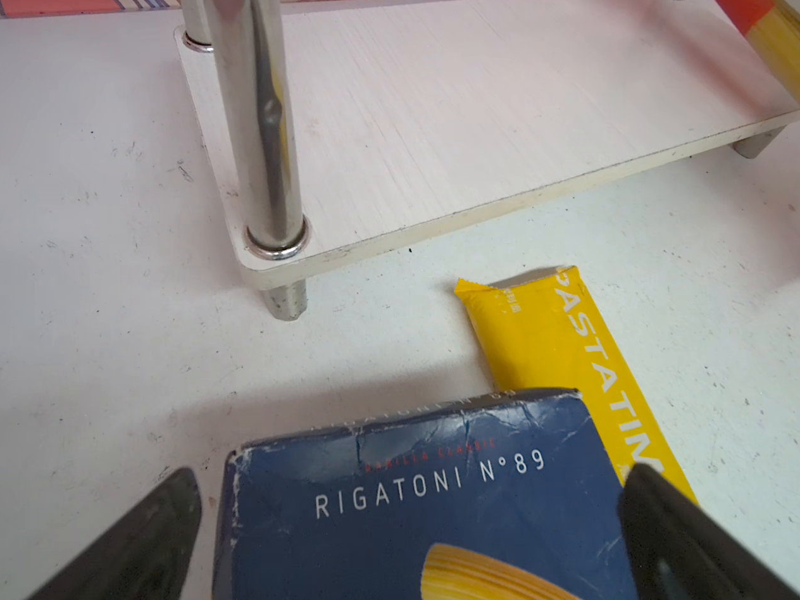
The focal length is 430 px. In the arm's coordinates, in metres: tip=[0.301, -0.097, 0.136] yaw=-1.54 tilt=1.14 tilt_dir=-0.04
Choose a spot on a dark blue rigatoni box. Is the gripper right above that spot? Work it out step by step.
Dark blue rigatoni box: pixel (434, 521)
Spot straight below the gripper: (375, 536)
Error right in the picture ≈ 0.020 m
Error up in the picture ≈ 0.004 m
Picture right, in the arm's axes = (cos(yaw), sin(yaw)) = (cos(-1.54), sin(-1.54)) = (0.031, -1.000)
Picture up, in the arm's axes = (-sin(yaw), cos(yaw)) = (1.000, 0.031)
Move = error right × picture right + error up × picture up = 0.020 × (0.031, -1.000) + 0.004 × (1.000, 0.031) = (0.005, -0.020) m
Goal = tip + move = (0.301, -0.097) + (0.005, -0.020) = (0.306, -0.117) m
Length of the move = √(0.005² + (-0.020)²) = 0.021 m
Lined up (within 0.02 m)? 0.021 ≥ 0.02, so no
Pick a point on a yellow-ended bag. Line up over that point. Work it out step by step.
Yellow-ended bag: pixel (549, 345)
Spot straight below the gripper: (375, 536)
Error right in the picture ≈ 0.097 m
Error up in the picture ≈ 0.088 m
Picture right, in the arm's axes = (cos(yaw), sin(yaw)) = (cos(-1.54), sin(-1.54)) = (0.031, -1.000)
Picture up, in the arm's axes = (-sin(yaw), cos(yaw)) = (1.000, 0.031)
Move = error right × picture right + error up × picture up = 0.097 × (0.031, -1.000) + 0.088 × (1.000, 0.031) = (0.091, -0.094) m
Goal = tip + move = (0.301, -0.097) + (0.091, -0.094) = (0.392, -0.191) m
Length of the move = √(0.091² + (-0.094)²) = 0.131 m
Lined up before moving (within 0.02 m)? 0.131 ≥ 0.02, so no
